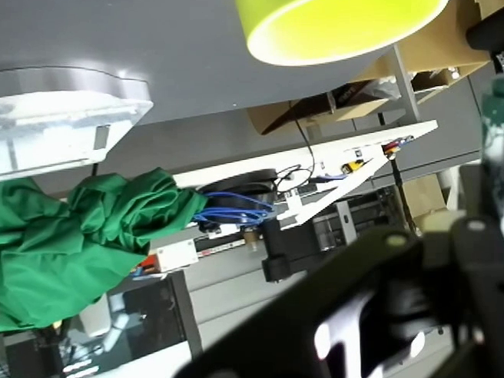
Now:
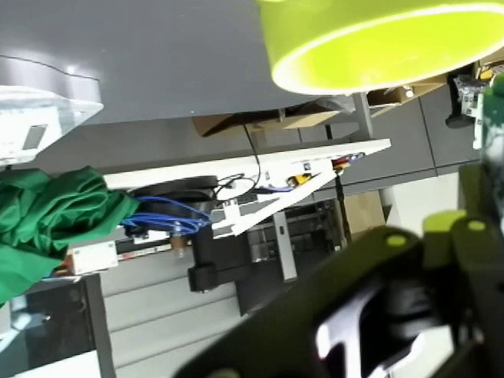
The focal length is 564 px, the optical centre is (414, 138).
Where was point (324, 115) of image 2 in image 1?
[374, 104]
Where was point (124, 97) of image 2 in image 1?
[171, 95]
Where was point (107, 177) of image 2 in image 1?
[176, 177]
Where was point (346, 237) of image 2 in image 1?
[408, 221]
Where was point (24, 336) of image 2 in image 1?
[126, 336]
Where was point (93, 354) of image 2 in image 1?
[185, 344]
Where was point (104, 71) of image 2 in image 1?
[150, 73]
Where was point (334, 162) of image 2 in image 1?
[384, 147]
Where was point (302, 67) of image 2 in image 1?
[271, 42]
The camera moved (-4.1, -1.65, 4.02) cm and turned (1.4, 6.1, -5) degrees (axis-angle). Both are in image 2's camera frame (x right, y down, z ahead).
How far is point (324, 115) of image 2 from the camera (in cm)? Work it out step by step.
Same point in image 1: (374, 104)
Lens distortion: small
Corrected for the turn = (374, 104) rotated by (-1.4, -6.1, 5) degrees = (316, 111)
Parallax in x = 316 - 324 = -8 px, too small to triangulate
Depth by eye ≈ 217.8 cm
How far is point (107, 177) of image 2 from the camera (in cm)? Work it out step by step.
Same point in image 1: (176, 177)
Lens distortion: small
Corrected for the turn = (176, 177) rotated by (-1.4, -6.1, 5) degrees = (98, 169)
Parallax in x = 98 - 107 = -9 px, too small to triangulate
Depth by eye ≈ 116.5 cm
